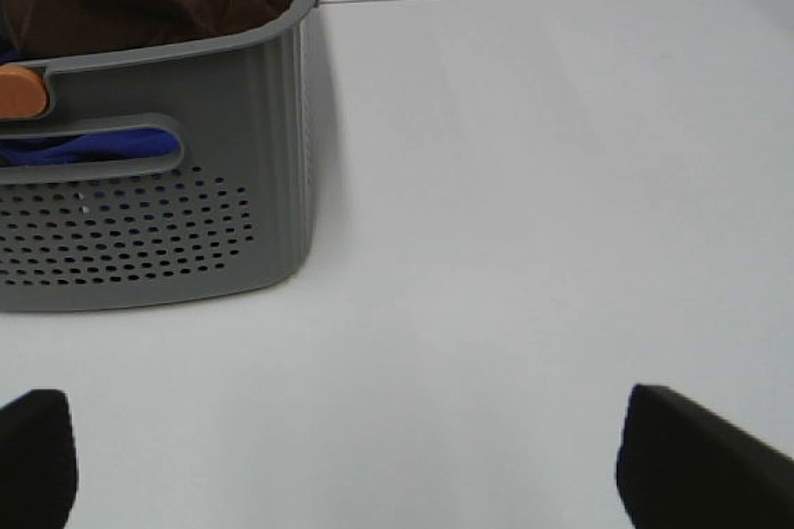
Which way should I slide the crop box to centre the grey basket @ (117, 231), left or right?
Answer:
left
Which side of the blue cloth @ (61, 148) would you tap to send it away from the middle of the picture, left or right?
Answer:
right
